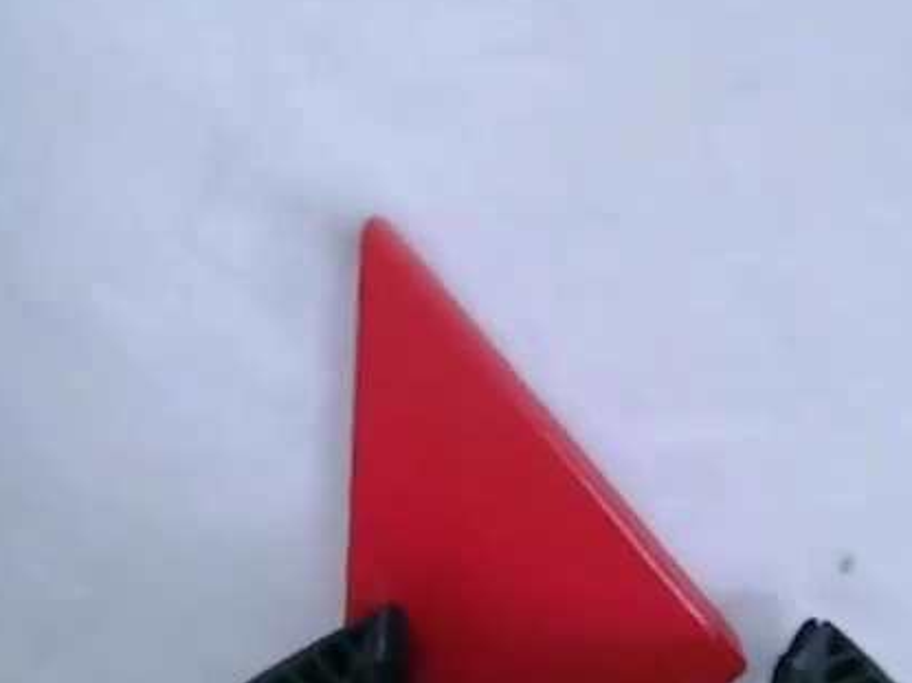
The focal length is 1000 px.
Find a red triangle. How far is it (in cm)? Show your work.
Pixel: (563, 635)
Edges: (347, 573), (692, 584)
Span in the image = √((692 - 347)² + (584 - 573)²) = 345 px
Actual span ≈ 4.3 cm
Depth = focal length · actual span / span in the image = 1000 · 4.3 / 345 = 12.5 cm
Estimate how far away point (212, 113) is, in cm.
11.2
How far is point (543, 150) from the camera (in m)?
0.11
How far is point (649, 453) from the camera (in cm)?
12.2
